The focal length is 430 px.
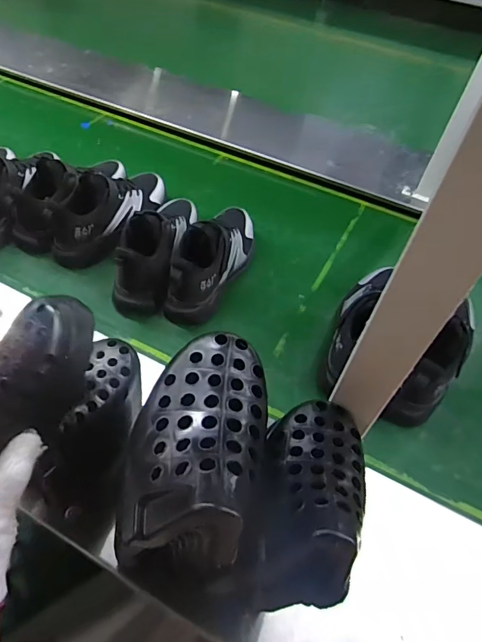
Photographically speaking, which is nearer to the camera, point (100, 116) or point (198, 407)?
point (198, 407)

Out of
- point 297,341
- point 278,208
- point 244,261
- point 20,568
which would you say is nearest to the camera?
point 297,341

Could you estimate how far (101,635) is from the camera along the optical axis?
81.5 cm

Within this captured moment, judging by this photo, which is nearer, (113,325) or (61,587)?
(113,325)

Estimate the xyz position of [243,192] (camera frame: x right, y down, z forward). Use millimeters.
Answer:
(5, -281, 938)

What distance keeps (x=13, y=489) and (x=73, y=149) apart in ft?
2.869

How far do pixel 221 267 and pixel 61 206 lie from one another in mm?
275

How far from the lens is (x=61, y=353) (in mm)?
348

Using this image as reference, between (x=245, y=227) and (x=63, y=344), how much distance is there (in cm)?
49.7

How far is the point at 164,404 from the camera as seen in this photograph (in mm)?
301

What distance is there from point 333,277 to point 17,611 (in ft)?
3.363

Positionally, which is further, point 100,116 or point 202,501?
point 100,116

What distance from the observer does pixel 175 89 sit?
1230 millimetres

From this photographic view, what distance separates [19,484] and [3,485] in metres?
0.011

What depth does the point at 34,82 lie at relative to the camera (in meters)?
1.171

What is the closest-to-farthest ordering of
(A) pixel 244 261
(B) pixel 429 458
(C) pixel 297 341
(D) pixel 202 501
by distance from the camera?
(D) pixel 202 501 → (B) pixel 429 458 → (C) pixel 297 341 → (A) pixel 244 261

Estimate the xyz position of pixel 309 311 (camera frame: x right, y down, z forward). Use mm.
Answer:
(112, -16, 713)

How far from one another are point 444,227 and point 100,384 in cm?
33.8

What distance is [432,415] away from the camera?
610 mm

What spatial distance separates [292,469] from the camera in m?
0.309

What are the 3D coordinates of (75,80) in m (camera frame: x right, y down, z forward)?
(-0.460, -0.671, 1.184)

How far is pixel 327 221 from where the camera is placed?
2.792 feet

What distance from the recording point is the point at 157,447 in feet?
0.915
